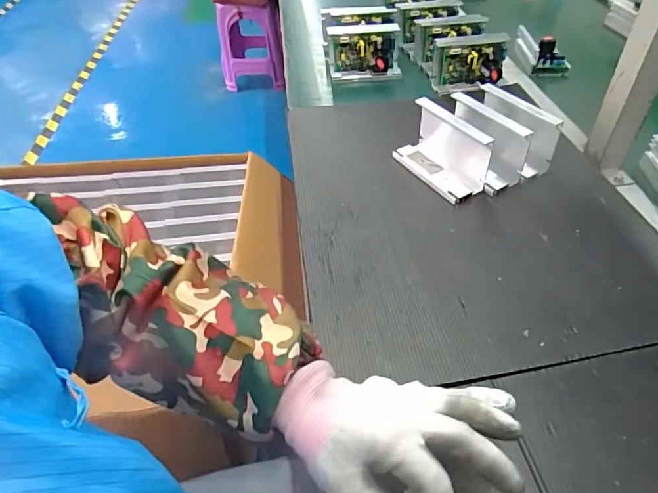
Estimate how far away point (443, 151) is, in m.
0.54
